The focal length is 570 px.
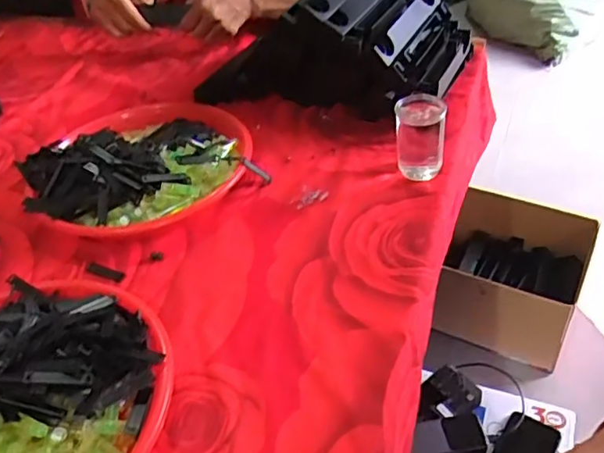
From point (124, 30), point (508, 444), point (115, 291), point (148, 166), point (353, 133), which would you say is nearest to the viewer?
point (115, 291)

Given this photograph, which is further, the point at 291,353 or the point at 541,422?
the point at 541,422

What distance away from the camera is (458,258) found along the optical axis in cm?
122.0

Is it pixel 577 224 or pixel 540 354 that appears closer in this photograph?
pixel 540 354

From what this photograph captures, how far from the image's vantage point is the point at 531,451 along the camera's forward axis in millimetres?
810

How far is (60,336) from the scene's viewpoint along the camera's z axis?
45.7cm

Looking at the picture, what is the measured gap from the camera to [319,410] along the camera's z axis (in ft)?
1.45

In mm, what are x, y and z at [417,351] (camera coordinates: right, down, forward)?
(103, 111, 504)

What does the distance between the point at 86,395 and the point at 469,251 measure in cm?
92.8

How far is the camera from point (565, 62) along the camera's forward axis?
2.55 m

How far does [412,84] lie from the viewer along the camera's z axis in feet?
2.37

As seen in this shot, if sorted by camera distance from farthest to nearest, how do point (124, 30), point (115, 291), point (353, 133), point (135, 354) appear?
point (124, 30), point (353, 133), point (115, 291), point (135, 354)

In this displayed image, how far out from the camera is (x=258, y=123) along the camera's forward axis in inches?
29.73

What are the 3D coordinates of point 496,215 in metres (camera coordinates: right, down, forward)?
(0.401, -0.022, 1.164)

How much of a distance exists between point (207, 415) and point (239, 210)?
9.32 inches

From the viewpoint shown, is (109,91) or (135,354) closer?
(135,354)

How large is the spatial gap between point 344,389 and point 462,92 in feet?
1.73

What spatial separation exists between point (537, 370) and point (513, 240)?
0.29 meters

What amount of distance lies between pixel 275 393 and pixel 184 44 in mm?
668

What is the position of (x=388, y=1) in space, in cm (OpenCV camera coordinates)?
(12.7, -32.9, 83.5)

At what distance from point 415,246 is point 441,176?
0.12m

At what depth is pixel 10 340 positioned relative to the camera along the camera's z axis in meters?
0.44

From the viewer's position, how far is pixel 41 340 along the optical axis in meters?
0.45
